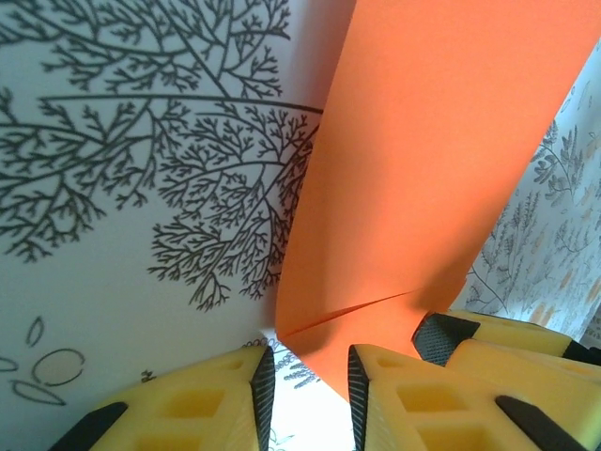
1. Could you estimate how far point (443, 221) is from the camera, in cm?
11.9 cm
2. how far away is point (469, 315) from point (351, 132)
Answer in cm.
11.8 cm
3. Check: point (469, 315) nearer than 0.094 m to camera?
No
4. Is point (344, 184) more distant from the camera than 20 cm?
No
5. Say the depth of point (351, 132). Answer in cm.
7.8 cm
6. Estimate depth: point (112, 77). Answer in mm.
50 mm
